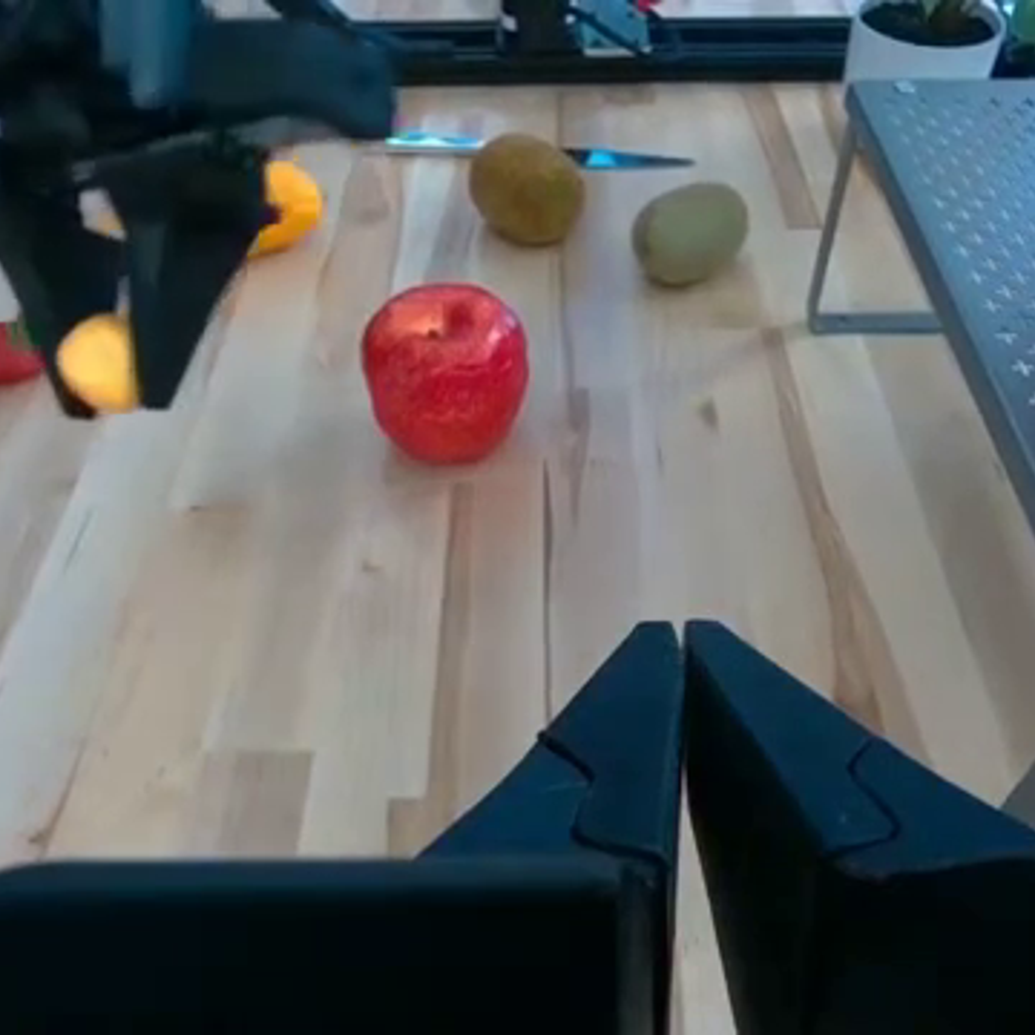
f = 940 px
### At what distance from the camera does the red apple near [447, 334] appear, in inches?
16.0 inches

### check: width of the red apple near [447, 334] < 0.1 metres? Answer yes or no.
yes

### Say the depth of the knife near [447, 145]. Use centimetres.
64.3 centimetres

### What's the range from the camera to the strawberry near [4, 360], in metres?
0.475 metres

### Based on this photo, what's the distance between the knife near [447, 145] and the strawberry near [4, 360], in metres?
0.313 metres

